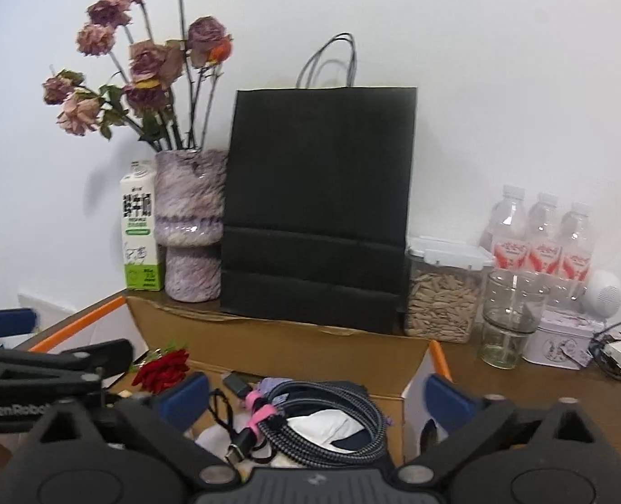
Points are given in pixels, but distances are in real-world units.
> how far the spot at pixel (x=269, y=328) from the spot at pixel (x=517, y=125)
Straight line: 0.473 metres.
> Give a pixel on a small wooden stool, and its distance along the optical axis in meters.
I don't see a small wooden stool.
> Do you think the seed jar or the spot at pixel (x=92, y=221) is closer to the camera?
The seed jar is closer.
